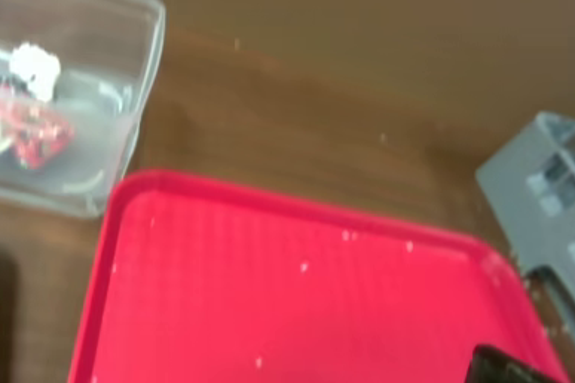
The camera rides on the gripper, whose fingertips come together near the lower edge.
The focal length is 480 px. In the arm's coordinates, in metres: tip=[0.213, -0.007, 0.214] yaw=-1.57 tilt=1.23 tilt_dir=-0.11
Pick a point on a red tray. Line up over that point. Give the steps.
Red tray: at (288, 315)
Spot straight below the gripper: below the image
Error right in the image ≈ 0.117 m
Error up in the image ≈ 0.159 m
Image right, in the arm's axes = (cos(yaw), sin(yaw)) = (cos(-1.57), sin(-1.57)) = (0.001, -1.000)
Image up, in the arm's axes = (-sin(yaw), cos(yaw)) = (1.000, 0.001)
Move = error right * image right + error up * image up = 0.117 * (0.001, -1.000) + 0.159 * (1.000, 0.001) = (0.159, -0.117) m
New position = tip + move = (0.213, -0.007) + (0.159, -0.117) = (0.372, -0.124) m
Length of the move = sqrt(0.159^2 + (-0.117)^2) = 0.197 m
Lined up before moving (within 0.02 m)? 0.197 >= 0.02, so no
